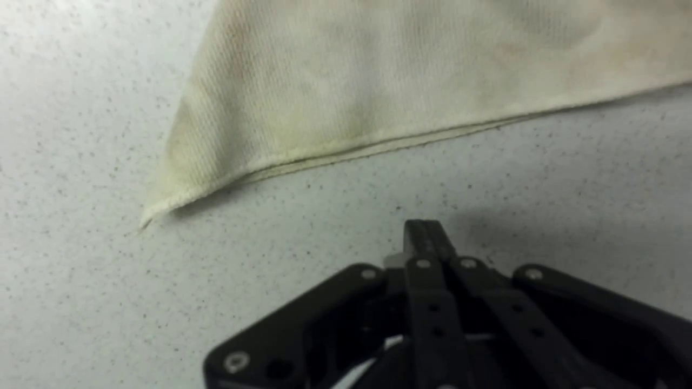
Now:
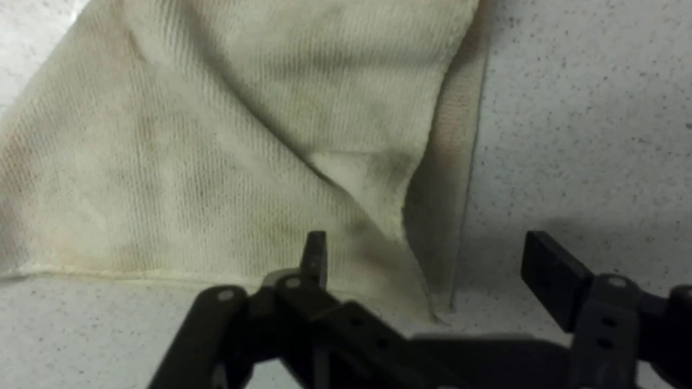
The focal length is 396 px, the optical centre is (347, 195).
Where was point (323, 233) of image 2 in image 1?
on the gripper
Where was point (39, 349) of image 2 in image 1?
[141, 328]
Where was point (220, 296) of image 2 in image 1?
on the gripper
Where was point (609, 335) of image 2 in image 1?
on the gripper
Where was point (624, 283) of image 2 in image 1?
on the gripper
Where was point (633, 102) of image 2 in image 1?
out of view
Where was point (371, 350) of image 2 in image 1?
on the gripper
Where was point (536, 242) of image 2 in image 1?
on the gripper
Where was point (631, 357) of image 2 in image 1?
on the gripper
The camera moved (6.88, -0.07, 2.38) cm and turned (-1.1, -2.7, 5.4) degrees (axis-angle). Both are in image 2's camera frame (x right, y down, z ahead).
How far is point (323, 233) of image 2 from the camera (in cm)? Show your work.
Same point in image 1: it moves with the camera, so can't triangulate
Depth by eye ≈ 15.5 cm
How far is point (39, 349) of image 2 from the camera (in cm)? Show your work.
Same point in image 1: (141, 328)
Lens distortion: small
Without the rotation = (141, 328) rotated by (1.1, 2.7, -5.4) degrees = (178, 334)
Parallax in x = 178 - 39 = 139 px
Pixels from centre = 178 - 347 = -169 px
Depth = (focal length × move right - pixels from centre × move ahead) / parallax = (396 × 6.88 - (-169) × 2.38) / 139 = (2724.48 - (-402.22)) / 139 = 3126.7 / 139 = 22.5 cm
